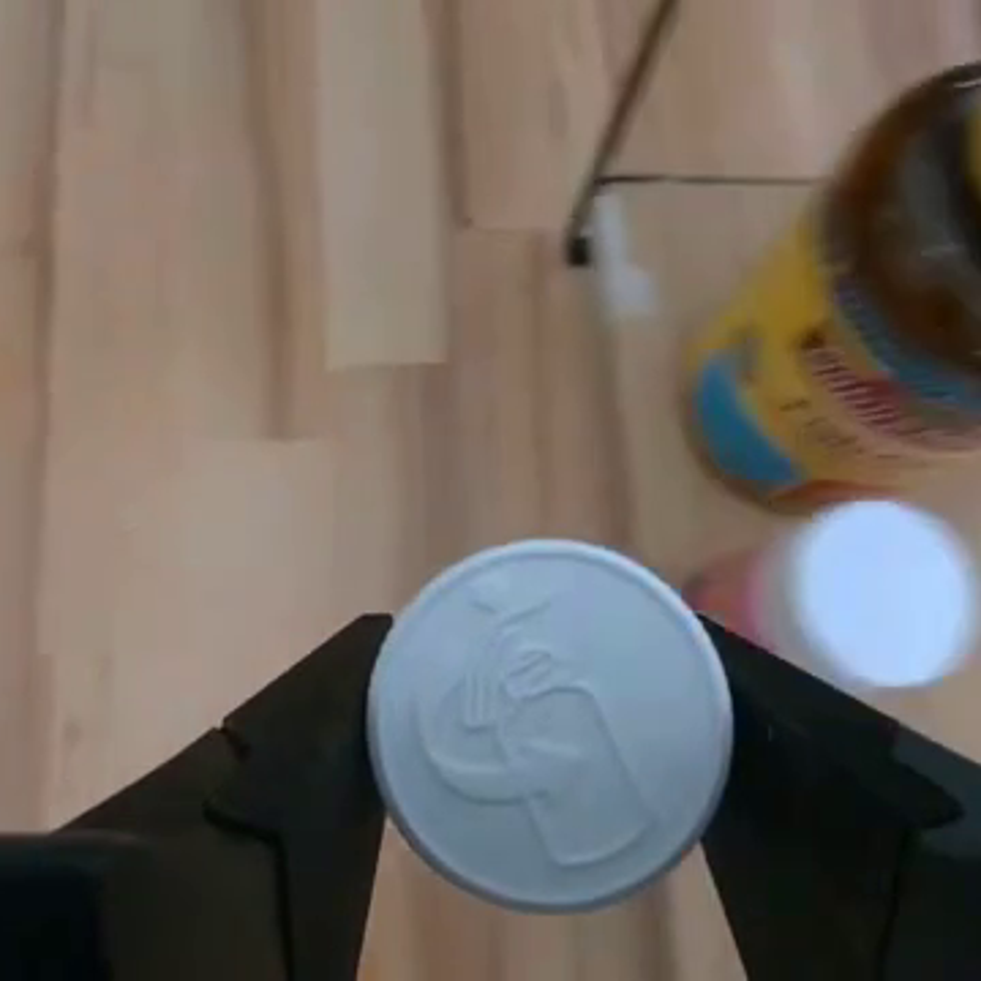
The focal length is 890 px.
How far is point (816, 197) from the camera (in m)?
0.189
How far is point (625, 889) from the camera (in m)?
0.074
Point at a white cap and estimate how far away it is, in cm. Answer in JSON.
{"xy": [551, 734], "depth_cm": 7.9}
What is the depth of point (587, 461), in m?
0.307
